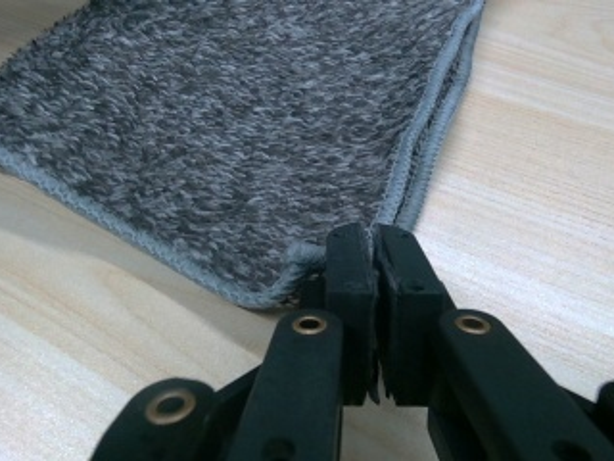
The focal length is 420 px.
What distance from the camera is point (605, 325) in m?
0.11

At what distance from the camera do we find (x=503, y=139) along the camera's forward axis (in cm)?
14.5

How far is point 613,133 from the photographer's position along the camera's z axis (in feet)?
0.48

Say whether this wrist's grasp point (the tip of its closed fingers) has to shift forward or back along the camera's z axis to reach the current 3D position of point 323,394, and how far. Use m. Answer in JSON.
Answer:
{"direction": "back", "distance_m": 0.056}

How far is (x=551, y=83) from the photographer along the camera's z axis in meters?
0.16

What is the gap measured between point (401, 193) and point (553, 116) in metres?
0.08

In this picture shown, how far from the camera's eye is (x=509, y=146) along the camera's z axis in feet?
0.47

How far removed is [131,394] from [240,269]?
0.137ft

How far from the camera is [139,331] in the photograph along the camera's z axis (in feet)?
0.37

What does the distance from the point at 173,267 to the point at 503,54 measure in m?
0.16

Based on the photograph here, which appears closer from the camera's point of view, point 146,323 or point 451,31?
point 146,323

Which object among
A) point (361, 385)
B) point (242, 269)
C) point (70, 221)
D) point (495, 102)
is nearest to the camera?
point (361, 385)

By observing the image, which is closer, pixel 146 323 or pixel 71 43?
pixel 146 323

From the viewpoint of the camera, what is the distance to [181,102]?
14.7cm

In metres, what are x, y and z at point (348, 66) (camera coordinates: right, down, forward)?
(0.016, -0.064, 0.161)

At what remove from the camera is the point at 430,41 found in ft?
0.54

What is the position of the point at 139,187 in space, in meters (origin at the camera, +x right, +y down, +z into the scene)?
(-0.047, -0.012, 0.120)

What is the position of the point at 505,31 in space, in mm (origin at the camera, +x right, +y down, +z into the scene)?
(88, -88, 179)

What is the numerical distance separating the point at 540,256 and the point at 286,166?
0.08m

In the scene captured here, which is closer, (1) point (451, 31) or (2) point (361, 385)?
(2) point (361, 385)

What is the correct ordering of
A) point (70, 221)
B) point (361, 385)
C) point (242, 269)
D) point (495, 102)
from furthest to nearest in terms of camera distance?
point (495, 102), point (70, 221), point (242, 269), point (361, 385)

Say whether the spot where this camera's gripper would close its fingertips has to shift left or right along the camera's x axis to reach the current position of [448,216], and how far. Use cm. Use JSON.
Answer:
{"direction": "right", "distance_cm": 2.9}

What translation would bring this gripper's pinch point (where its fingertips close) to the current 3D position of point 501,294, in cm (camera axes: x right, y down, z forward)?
(4.0, 1.0, 0.3)

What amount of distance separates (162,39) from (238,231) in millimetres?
107

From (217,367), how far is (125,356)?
0.02 meters

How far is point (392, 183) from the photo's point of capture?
0.12 meters

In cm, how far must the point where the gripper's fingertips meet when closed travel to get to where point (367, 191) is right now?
2.1
